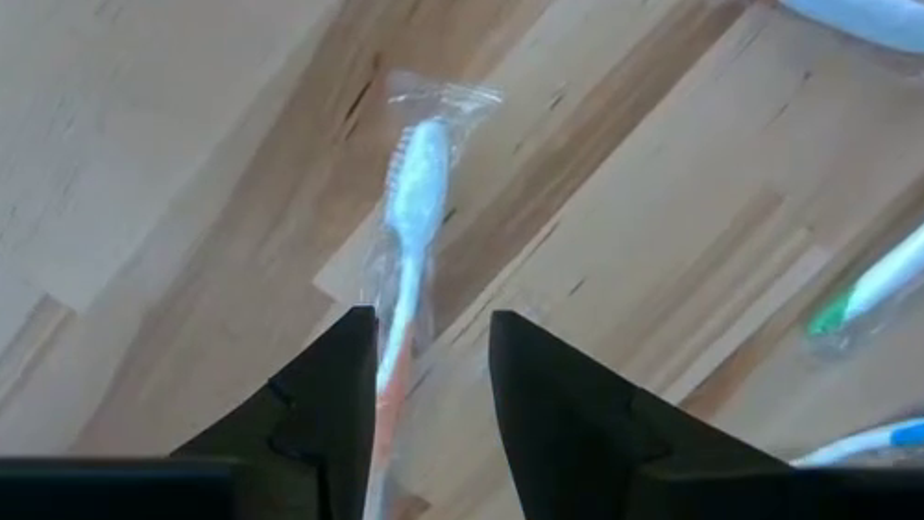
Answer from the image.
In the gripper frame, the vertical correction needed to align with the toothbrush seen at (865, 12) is 0.059 m up.
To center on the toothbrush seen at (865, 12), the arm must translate right.
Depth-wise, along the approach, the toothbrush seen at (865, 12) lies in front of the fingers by 0.082 m.
